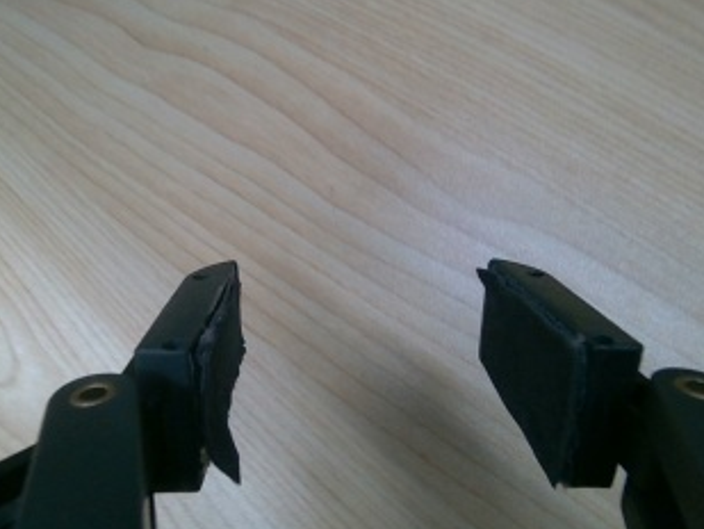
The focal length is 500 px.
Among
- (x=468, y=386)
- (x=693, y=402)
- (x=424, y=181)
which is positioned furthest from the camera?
(x=424, y=181)

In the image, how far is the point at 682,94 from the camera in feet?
0.514

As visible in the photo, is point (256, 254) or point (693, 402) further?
point (256, 254)

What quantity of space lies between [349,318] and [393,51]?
94mm

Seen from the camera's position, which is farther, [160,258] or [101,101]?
[101,101]

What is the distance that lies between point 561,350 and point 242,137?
124 millimetres

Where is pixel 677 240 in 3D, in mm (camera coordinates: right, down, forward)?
(89, -7, 141)

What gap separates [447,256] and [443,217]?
0.040ft

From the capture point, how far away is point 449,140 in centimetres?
15.7

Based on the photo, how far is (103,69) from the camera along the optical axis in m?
0.176

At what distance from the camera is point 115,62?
177 mm

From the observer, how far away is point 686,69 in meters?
0.159

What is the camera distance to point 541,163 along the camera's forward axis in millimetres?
152

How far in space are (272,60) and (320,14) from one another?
0.025 m

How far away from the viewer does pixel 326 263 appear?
0.478ft

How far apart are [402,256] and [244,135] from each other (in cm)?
6.7

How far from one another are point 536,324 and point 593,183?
8.6 cm

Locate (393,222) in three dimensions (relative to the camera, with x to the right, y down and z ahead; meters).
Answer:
(0.012, -0.013, 0.149)

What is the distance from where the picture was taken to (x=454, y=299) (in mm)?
140

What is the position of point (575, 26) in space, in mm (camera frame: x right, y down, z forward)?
(74, -79, 168)

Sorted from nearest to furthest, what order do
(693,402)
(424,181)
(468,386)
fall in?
(693,402), (468,386), (424,181)

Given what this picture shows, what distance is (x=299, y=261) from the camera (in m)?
0.146

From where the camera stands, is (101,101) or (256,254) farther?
(101,101)
